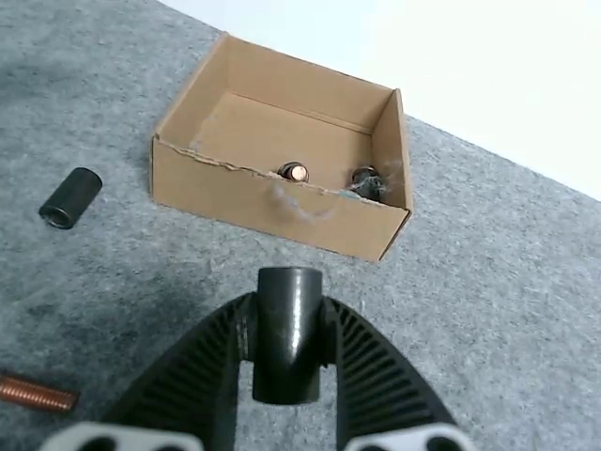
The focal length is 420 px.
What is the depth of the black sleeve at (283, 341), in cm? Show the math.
True span ≈ 3.7 cm
Endpoints: (283, 267), (283, 404)
Span in pixels = 404 − 267 = 137 px
Distance = focal length × true span / span in pixels = 420 × 3.7 / 137 = 11.3 cm
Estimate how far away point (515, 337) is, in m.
0.267
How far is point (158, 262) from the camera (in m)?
0.232
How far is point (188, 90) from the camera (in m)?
0.265
